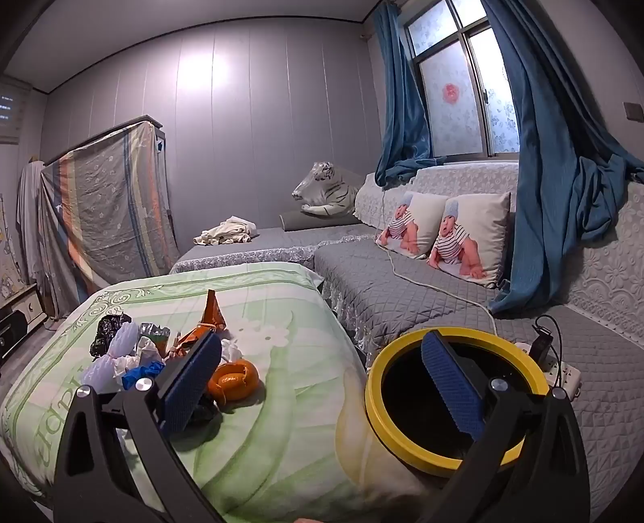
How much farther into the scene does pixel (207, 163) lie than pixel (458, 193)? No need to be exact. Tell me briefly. Roughly 97 cm farther from the camera.
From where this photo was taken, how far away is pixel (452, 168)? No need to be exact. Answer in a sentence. It's roughly 126 cm from the lens.
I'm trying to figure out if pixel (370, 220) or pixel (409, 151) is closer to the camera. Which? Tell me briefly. pixel (409, 151)
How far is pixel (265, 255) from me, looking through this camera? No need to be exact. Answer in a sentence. The depth is 153 cm.
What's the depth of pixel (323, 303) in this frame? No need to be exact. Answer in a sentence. I'd estimate 58 cm.
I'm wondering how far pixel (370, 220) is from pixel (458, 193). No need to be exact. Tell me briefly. Roughly 99 cm in a straight line.
